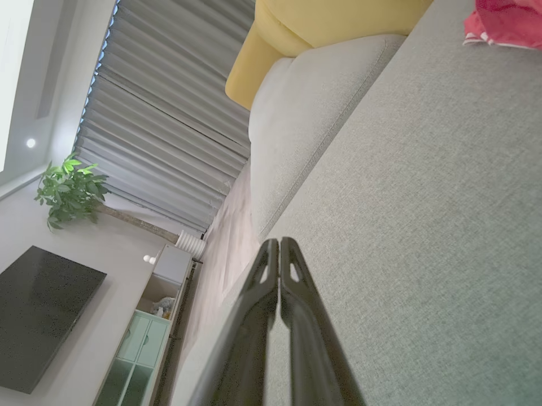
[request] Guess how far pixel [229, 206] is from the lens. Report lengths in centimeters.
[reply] 344.5 centimeters
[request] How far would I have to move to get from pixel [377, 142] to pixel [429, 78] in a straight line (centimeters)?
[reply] 7.2 centimeters
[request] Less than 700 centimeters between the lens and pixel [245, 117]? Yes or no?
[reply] Yes
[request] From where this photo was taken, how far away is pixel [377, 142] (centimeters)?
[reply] 29.2 centimeters
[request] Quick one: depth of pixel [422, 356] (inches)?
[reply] 5.9 inches
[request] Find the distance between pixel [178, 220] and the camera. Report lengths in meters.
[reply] 4.284 meters
